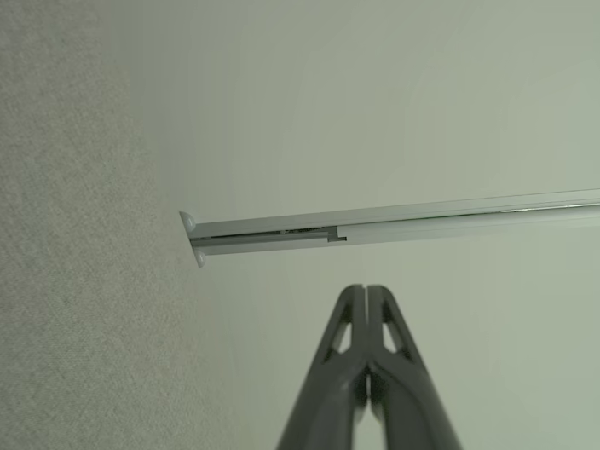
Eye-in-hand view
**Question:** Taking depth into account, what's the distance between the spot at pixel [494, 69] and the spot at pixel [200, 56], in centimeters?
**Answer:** 44.1 centimeters.

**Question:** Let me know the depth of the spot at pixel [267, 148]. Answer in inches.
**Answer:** 27.8 inches.

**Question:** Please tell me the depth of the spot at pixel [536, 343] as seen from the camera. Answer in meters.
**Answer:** 0.796 meters.

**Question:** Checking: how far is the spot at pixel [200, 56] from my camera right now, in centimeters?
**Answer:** 65.6 centimeters.

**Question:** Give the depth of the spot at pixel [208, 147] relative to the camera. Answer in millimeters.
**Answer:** 711 millimeters.

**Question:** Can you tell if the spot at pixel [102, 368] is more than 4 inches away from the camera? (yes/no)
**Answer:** Yes.

